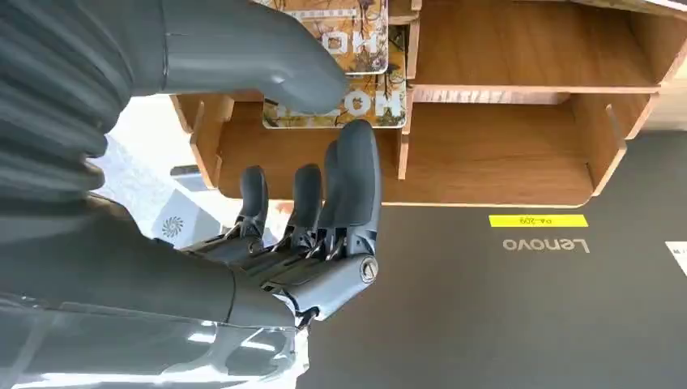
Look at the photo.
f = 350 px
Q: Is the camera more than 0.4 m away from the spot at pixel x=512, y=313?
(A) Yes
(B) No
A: B
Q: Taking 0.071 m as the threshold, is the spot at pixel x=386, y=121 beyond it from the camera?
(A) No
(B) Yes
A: B
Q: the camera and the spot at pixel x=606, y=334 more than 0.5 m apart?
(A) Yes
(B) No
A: B
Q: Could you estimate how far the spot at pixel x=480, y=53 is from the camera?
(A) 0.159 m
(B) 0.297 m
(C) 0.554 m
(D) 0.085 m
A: A
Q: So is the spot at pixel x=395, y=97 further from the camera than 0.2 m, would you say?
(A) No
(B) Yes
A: A
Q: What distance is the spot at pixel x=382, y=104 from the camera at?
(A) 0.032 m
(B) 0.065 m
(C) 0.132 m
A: C
